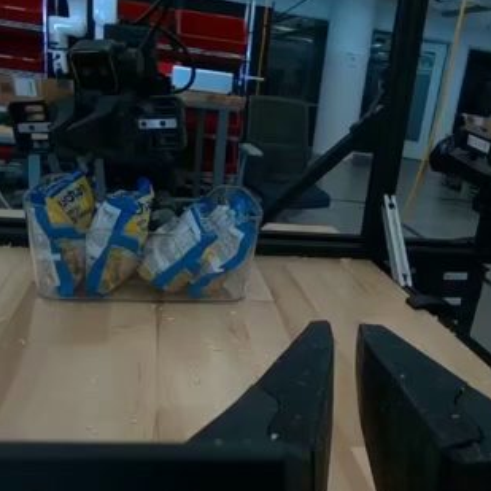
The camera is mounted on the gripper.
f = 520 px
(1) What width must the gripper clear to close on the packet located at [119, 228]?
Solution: 5.4 cm
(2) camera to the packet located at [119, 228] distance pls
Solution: 53.3 cm
